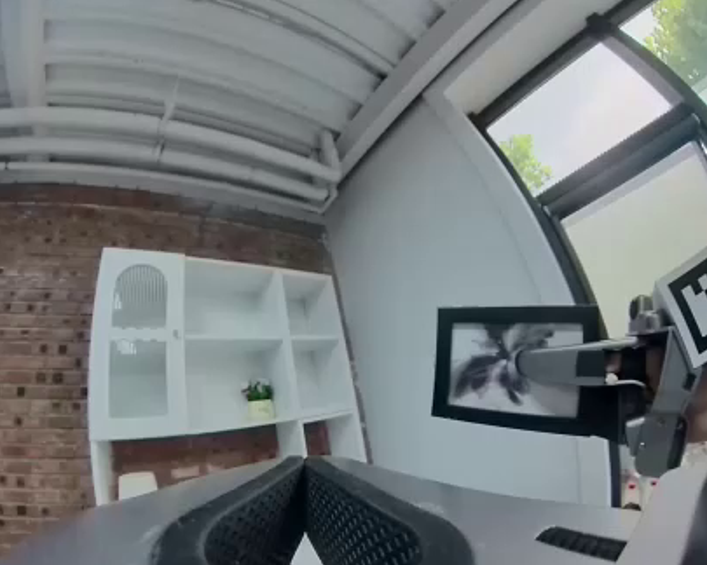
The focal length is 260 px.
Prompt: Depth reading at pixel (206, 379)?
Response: about 36.6in

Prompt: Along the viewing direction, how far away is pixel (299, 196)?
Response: about 66.9in

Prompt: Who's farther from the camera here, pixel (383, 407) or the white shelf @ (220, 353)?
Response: pixel (383, 407)

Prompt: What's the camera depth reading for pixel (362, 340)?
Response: about 61.4in

